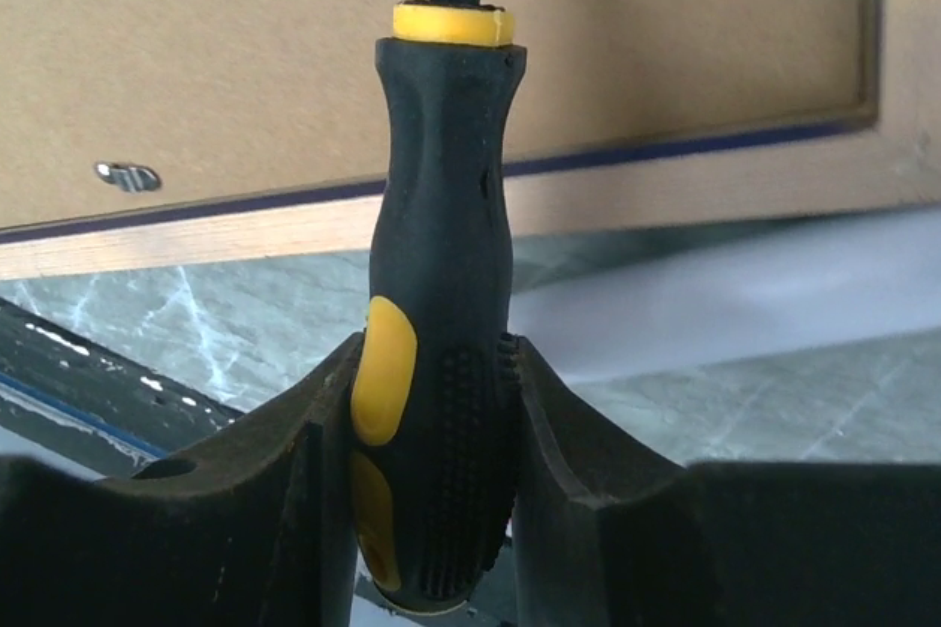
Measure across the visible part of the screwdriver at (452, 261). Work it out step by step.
Real size ~ 2.2 cm
Edge pixels: (370, 259), (511, 263)
Size in pixels = sqrt((511 - 370)**2 + (263 - 259)**2) = 141 px
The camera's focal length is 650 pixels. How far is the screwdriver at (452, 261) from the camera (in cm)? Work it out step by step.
Depth = focal length * real size / size in pixels = 650 * 2.2 / 141 = 10.1 cm
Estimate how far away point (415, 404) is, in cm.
10.1
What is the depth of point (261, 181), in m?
0.172
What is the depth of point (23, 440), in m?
0.373
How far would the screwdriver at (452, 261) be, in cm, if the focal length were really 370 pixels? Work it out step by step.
Depth = focal length * real size / size in pixels = 370 * 2.2 / 141 = 5.8 cm
